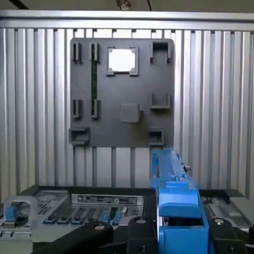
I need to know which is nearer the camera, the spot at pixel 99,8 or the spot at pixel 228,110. spot at pixel 228,110
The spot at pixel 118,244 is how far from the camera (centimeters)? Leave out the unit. 11.0
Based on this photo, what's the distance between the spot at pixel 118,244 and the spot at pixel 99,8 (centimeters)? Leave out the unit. 139.5
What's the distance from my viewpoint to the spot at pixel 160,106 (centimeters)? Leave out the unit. 47.1
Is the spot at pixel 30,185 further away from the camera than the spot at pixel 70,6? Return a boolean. False
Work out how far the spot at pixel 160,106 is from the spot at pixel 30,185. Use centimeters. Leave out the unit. 30.5
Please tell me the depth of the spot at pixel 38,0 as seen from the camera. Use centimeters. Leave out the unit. 135.6
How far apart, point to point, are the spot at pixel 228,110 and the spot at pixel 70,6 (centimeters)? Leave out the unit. 115.3
